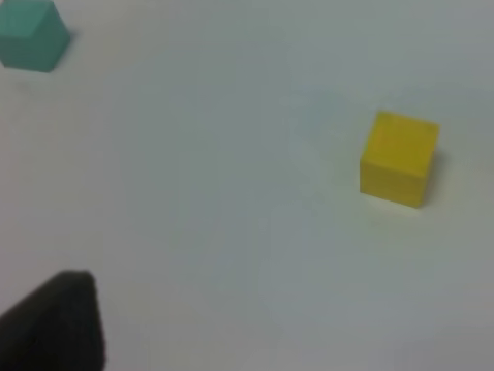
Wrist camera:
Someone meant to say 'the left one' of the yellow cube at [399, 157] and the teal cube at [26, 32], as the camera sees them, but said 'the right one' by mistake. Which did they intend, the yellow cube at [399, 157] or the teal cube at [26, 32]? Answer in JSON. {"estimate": "the teal cube"}
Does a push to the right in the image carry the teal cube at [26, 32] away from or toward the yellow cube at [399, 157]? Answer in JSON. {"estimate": "toward"}
